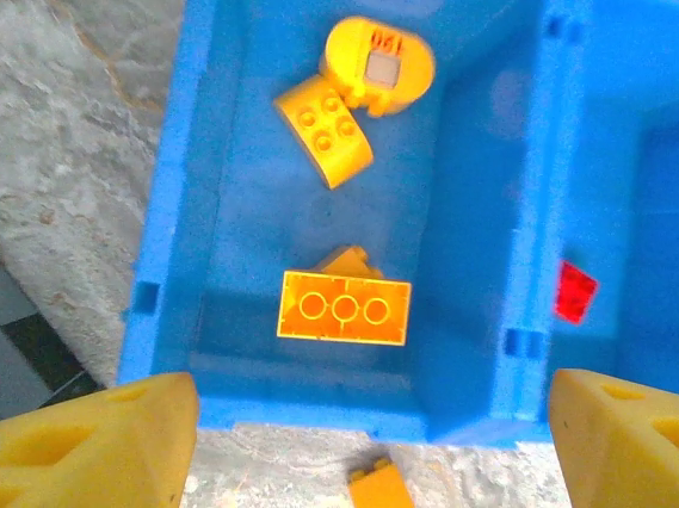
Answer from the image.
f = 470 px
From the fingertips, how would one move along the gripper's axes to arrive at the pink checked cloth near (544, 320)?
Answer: I can't see the pink checked cloth here.
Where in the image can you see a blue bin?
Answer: (168, 174)
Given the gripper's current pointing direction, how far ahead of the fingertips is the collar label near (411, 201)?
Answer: I can't tell, because I don't see any collar label.
